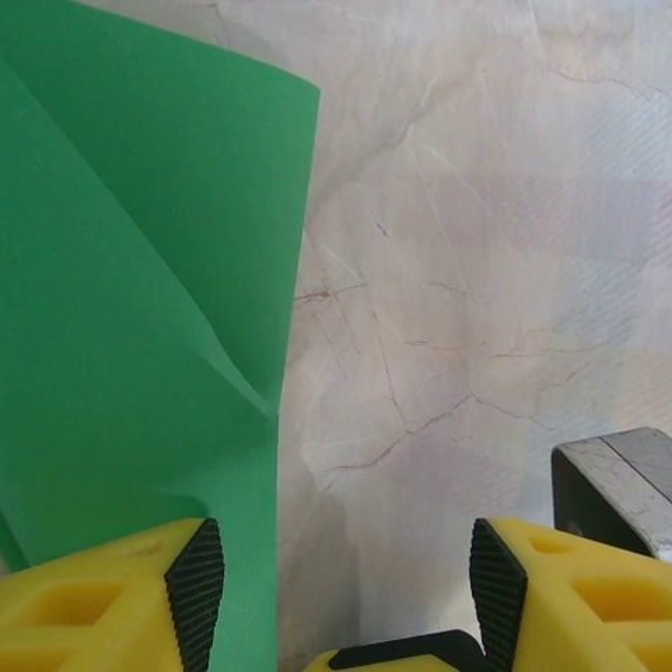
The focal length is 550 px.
How distant is the green paper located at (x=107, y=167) from the gripper fingertips?
7.1 cm

